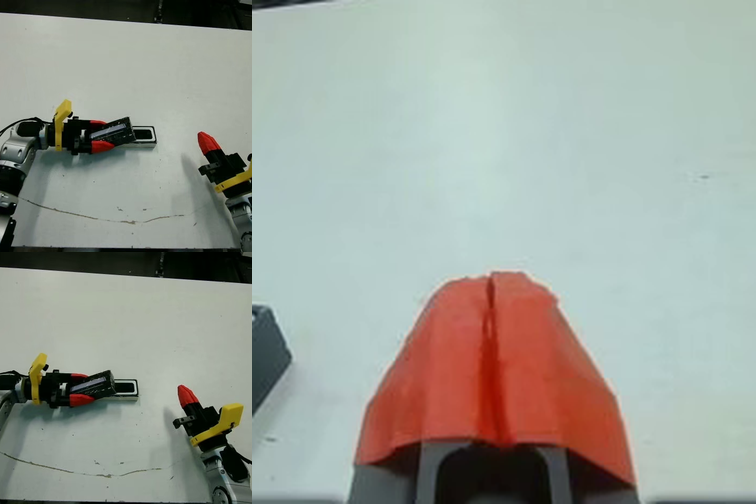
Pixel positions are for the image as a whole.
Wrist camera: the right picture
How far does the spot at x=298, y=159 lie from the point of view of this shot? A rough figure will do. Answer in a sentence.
The z-distance from the camera to the spot at x=298, y=159 is 349 mm.
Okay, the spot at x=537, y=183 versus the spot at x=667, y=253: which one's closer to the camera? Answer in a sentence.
Of the spot at x=537, y=183 and the spot at x=667, y=253, nearest the camera position is the spot at x=667, y=253.
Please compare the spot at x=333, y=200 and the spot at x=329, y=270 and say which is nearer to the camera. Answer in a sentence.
Weighing the spot at x=333, y=200 against the spot at x=329, y=270 for camera distance, the nearer is the spot at x=329, y=270.
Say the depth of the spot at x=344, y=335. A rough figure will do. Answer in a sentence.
Looking through the camera, the spot at x=344, y=335 is about 212 mm away.
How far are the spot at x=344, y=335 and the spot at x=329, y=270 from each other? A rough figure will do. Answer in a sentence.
A straight line from the spot at x=344, y=335 to the spot at x=329, y=270 would be 46 mm long.
